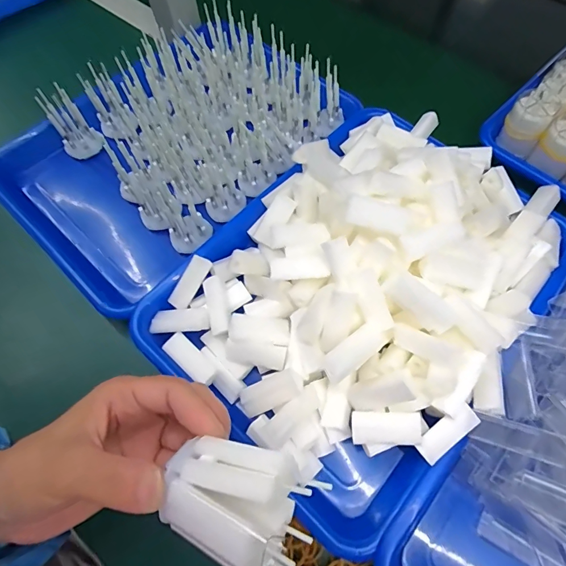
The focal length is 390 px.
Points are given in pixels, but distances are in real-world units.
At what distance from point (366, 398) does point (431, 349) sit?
0.179 feet

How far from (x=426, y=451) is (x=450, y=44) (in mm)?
1469

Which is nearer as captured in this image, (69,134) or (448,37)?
(69,134)

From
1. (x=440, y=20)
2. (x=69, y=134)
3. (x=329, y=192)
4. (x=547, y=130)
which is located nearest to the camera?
(x=329, y=192)

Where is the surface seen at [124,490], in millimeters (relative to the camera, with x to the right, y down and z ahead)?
(-71, 93, 185)

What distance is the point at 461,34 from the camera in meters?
1.265

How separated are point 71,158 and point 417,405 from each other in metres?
0.417

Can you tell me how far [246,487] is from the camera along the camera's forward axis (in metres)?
0.178

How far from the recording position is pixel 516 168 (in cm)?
35.2

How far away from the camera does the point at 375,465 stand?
29.2 cm

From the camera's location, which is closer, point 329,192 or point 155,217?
point 329,192

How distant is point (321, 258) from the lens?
0.300m

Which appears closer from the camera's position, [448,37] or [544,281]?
[544,281]

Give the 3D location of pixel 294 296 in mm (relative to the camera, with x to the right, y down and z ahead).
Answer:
(9, 10, 303)

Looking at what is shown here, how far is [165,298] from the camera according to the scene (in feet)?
1.084

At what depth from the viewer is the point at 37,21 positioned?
0.548 metres

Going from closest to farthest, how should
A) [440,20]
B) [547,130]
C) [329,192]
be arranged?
[329,192] → [547,130] → [440,20]

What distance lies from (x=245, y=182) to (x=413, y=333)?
226mm

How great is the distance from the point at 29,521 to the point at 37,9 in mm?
656

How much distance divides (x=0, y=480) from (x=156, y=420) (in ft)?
0.255

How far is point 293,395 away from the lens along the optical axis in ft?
0.908

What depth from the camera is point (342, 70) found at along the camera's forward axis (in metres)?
1.457

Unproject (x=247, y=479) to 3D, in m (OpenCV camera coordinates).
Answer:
(-0.016, 0.087, 0.181)
